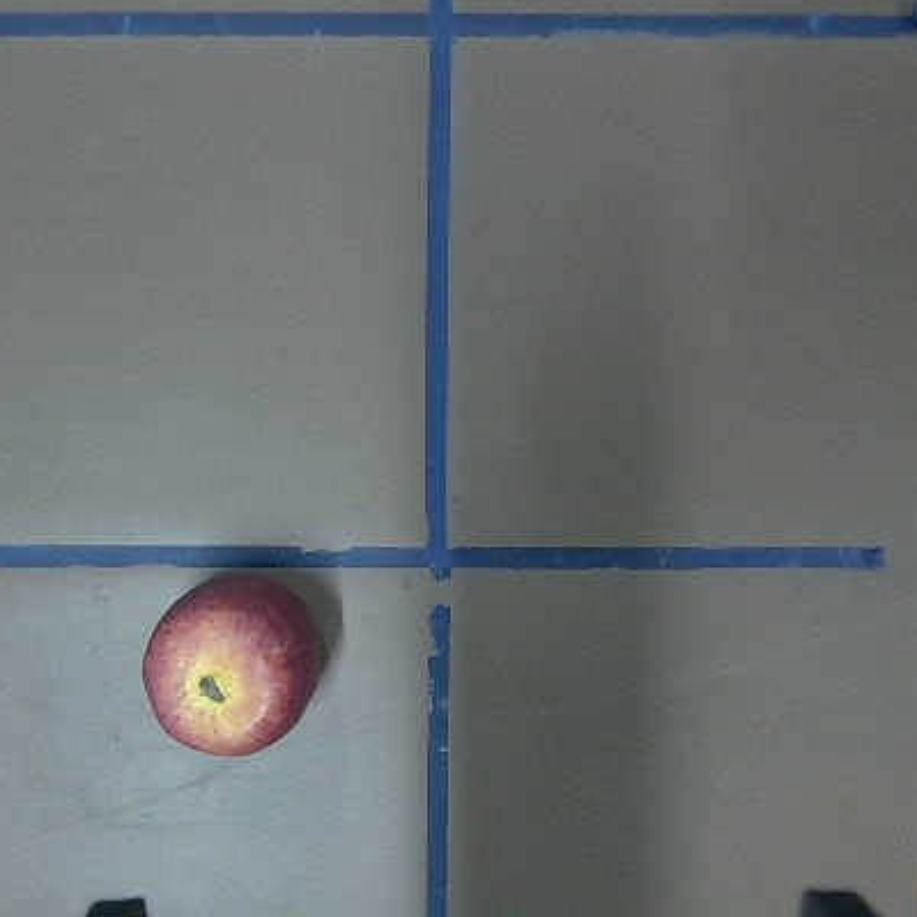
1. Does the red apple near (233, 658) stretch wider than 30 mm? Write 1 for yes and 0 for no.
1
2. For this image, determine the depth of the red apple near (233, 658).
About 17.4 in.
